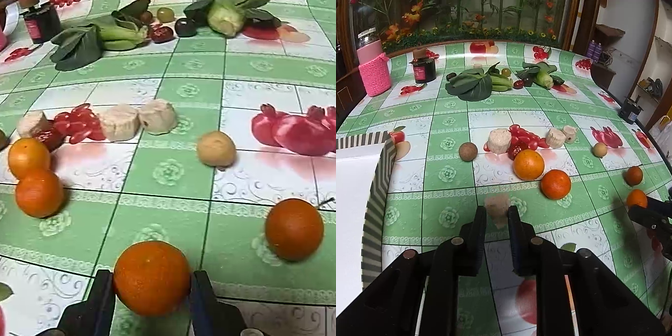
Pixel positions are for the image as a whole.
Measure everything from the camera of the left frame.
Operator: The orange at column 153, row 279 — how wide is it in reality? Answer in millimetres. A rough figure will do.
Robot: 30 millimetres.
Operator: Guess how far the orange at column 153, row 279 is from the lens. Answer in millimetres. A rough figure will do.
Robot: 112 millimetres.
